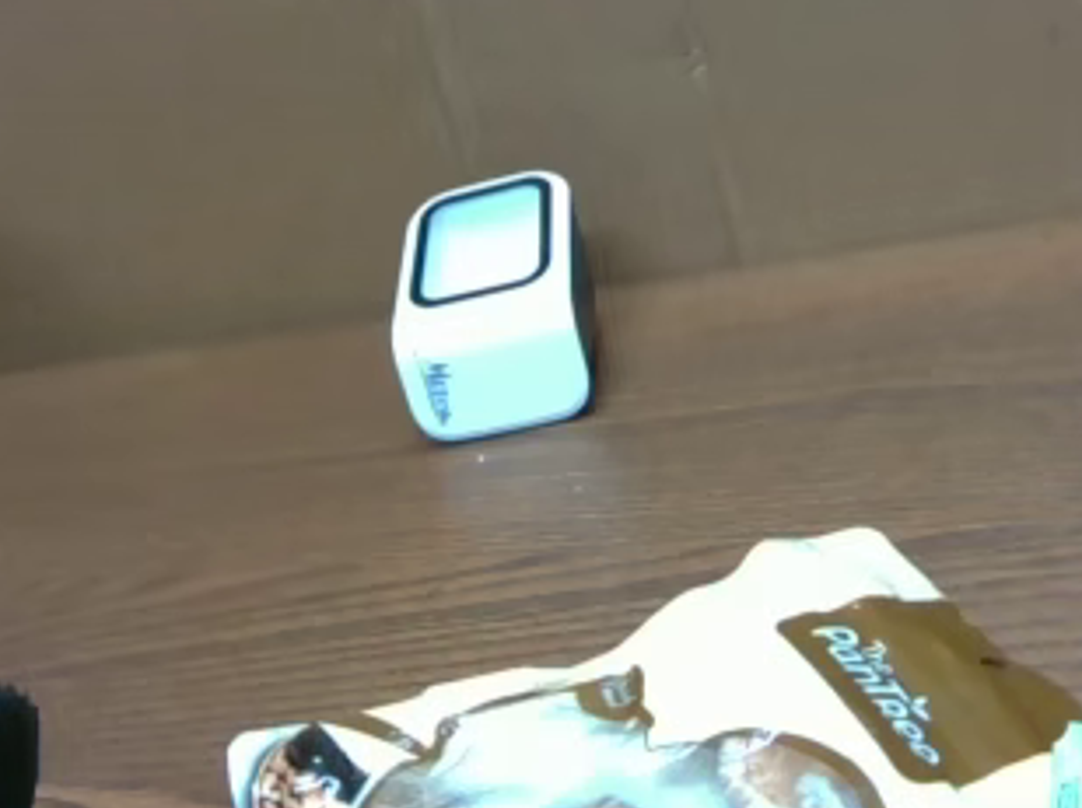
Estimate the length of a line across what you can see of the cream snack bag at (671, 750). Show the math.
True size ≈ 22.7 cm
Edges: (229, 750), (1045, 750)
Apparent size = 1045 - 229 = 816 px
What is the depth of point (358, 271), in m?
0.733
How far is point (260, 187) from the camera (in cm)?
72.5
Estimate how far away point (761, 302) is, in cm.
59.7
